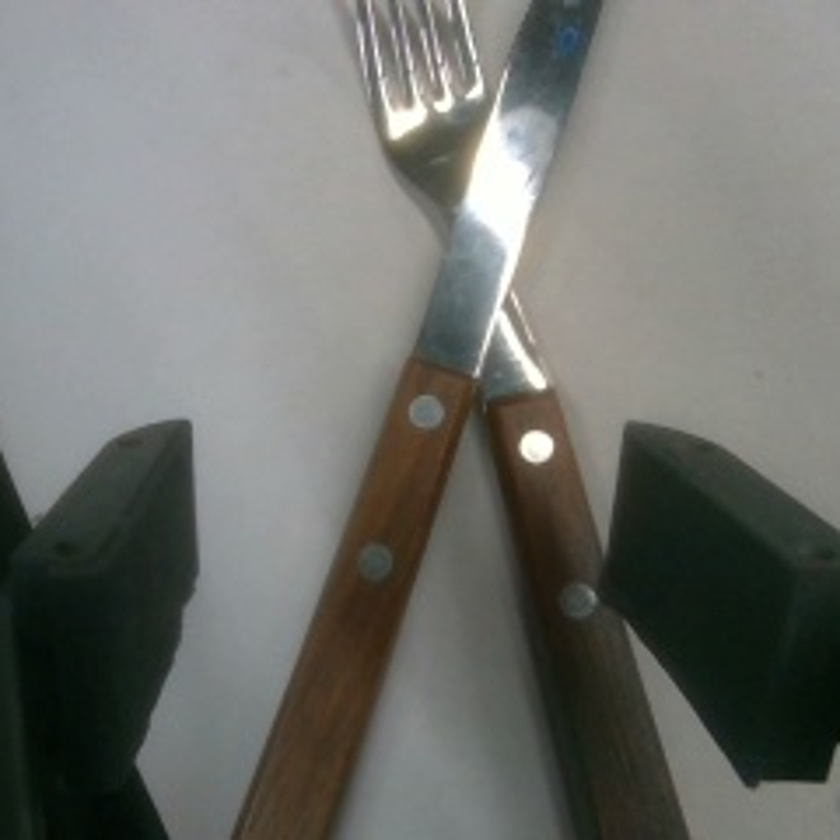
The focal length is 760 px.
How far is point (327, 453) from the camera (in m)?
0.149
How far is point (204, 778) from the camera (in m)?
0.141
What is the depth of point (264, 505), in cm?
14.9
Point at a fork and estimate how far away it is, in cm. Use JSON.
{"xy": [414, 50], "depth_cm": 16.3}
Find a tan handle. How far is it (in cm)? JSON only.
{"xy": [292, 806], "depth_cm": 12.7}
